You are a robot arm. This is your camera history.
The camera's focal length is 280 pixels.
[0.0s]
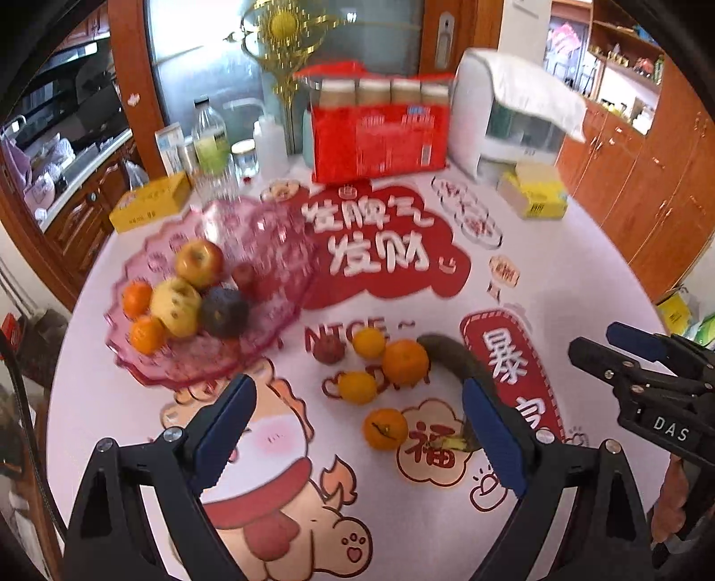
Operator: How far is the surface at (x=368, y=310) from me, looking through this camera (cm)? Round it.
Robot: 32 cm
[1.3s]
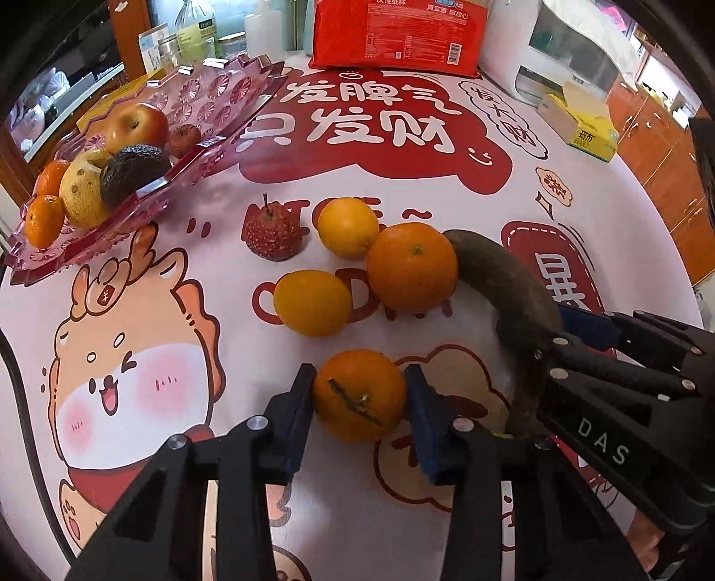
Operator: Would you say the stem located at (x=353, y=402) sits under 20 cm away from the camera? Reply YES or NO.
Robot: YES
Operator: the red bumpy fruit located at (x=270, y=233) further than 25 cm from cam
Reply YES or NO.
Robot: NO
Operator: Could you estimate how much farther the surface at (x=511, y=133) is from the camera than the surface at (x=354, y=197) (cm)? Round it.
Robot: 7 cm
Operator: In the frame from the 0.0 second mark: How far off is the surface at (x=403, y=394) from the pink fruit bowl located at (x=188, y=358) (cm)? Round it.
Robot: 23 cm
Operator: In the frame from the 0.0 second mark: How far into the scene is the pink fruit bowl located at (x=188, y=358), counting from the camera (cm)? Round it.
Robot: 25 cm
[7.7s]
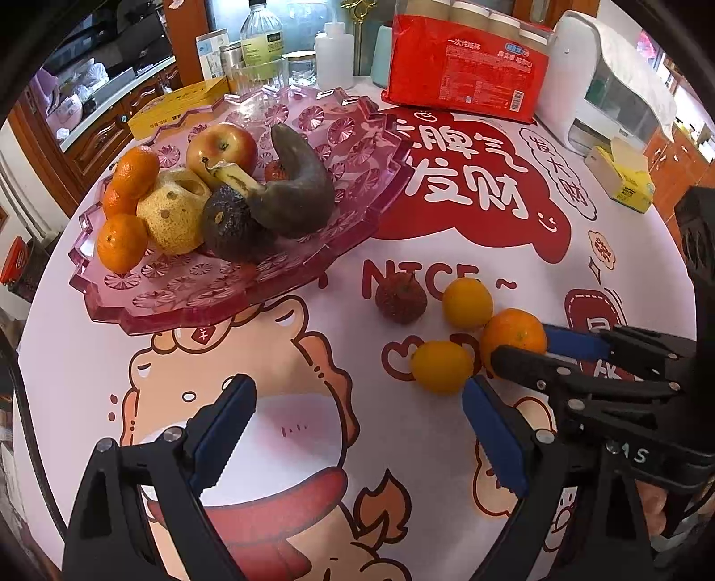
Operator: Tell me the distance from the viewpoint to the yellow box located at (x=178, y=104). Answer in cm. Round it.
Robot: 29 cm
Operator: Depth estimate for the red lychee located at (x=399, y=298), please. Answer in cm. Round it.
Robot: 16 cm
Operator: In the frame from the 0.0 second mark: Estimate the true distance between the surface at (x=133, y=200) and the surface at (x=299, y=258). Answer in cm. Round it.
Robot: 45 cm
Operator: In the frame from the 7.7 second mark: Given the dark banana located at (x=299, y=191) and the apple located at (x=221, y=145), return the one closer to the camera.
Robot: the dark banana
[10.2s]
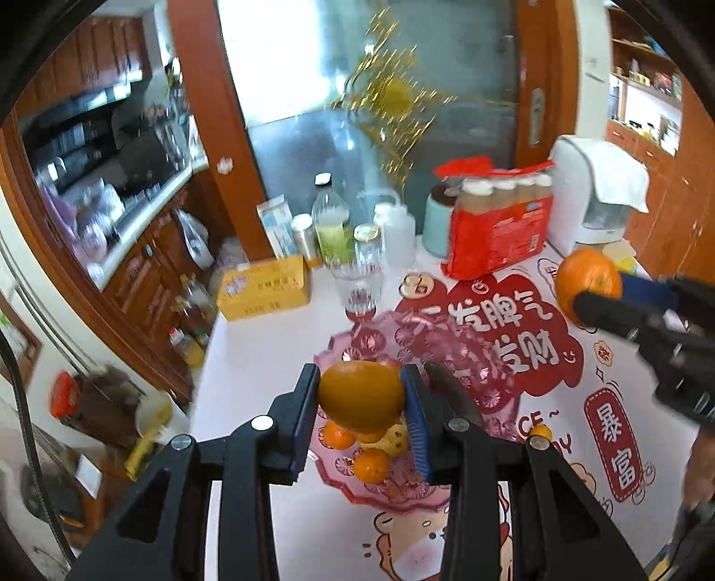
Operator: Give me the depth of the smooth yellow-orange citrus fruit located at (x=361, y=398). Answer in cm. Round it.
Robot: 10 cm
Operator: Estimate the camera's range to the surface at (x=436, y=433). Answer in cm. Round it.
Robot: 7 cm
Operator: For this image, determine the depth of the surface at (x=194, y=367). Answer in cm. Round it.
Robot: 128 cm
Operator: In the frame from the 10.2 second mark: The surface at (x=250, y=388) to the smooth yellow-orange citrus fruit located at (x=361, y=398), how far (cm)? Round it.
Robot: 38 cm
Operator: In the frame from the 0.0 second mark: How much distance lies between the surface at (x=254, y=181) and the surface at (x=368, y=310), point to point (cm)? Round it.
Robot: 38 cm
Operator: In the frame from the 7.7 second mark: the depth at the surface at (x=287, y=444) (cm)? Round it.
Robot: 14 cm
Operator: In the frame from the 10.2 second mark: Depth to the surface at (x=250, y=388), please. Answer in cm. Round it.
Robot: 42 cm
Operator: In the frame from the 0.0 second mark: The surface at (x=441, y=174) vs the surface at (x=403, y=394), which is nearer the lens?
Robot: the surface at (x=403, y=394)
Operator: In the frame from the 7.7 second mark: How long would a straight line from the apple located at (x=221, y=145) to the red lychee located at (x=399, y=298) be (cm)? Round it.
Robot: 19 cm
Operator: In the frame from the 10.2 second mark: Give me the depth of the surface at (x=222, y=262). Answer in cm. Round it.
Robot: 176 cm
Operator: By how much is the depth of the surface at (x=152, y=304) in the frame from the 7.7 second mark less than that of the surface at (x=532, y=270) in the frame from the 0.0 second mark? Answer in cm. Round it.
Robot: 25 cm
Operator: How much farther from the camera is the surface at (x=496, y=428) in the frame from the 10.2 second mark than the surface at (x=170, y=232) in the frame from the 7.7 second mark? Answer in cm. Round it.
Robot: 17 cm
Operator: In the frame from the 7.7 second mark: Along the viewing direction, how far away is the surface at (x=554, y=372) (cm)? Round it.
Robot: 10 cm
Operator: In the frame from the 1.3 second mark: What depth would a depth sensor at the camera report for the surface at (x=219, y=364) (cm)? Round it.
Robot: 13 cm
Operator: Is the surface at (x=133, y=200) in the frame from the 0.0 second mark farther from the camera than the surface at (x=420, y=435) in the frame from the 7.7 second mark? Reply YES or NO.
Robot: YES
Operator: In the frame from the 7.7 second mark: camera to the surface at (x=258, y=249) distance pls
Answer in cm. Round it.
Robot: 14 cm
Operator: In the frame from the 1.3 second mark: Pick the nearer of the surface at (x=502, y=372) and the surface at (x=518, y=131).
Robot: the surface at (x=502, y=372)
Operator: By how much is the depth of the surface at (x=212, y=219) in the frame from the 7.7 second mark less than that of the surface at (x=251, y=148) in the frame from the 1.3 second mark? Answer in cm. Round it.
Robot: 7 cm
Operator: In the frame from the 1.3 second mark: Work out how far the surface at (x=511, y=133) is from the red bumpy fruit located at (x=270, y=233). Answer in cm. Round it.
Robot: 31 cm
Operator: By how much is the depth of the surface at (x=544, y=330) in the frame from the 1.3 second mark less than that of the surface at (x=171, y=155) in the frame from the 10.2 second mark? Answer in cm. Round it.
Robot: 132 cm
